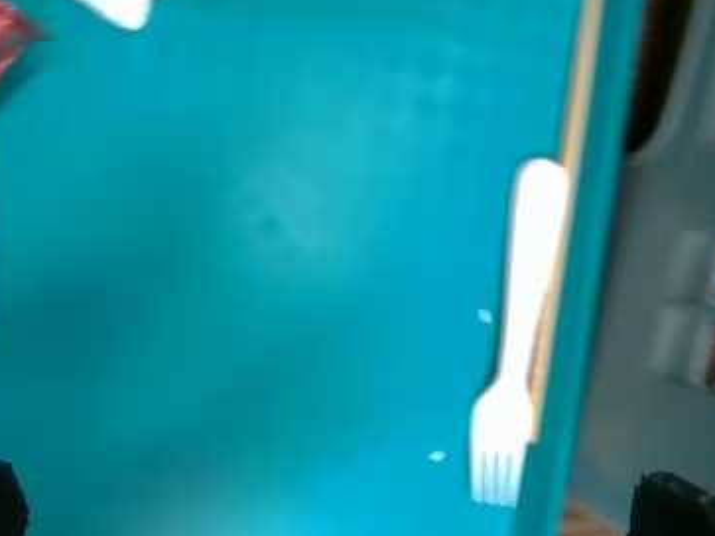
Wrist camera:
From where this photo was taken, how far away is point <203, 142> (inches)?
10.6
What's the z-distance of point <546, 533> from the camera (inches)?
12.0
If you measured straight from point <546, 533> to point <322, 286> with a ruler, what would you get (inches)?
6.2
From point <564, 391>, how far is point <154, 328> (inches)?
7.5
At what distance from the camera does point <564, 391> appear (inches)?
12.0
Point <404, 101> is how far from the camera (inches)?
11.3
